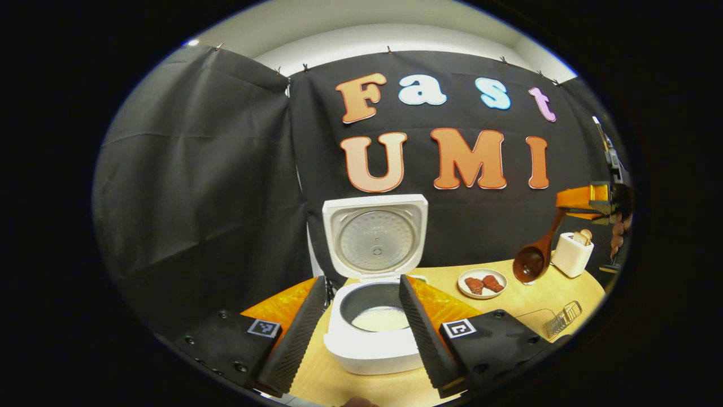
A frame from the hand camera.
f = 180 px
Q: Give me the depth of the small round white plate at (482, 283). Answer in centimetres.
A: 49.5
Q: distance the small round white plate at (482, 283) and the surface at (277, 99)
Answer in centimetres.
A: 149.6
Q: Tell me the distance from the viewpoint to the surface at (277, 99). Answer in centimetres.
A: 85.8
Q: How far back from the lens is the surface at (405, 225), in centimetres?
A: 40.3
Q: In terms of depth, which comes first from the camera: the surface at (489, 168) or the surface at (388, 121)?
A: surface at (489, 168)
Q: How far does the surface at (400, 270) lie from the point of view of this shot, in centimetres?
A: 44.4
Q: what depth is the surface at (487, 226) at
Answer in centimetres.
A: 69.3
